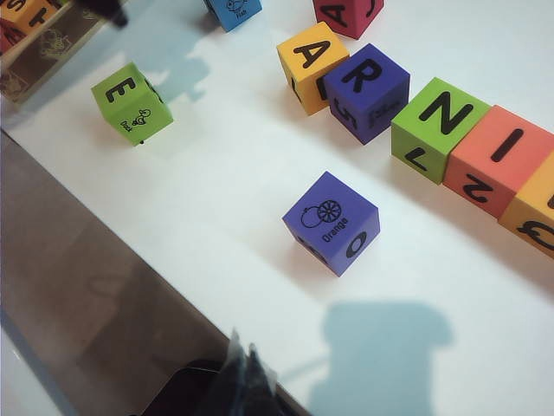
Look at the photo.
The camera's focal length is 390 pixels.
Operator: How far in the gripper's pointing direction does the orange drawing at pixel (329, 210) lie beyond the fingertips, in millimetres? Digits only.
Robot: 188
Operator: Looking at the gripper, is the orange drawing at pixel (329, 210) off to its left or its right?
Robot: right
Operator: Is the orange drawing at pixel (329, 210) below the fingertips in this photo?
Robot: no
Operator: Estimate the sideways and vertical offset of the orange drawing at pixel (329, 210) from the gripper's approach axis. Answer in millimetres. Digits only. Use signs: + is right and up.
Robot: 41, -74
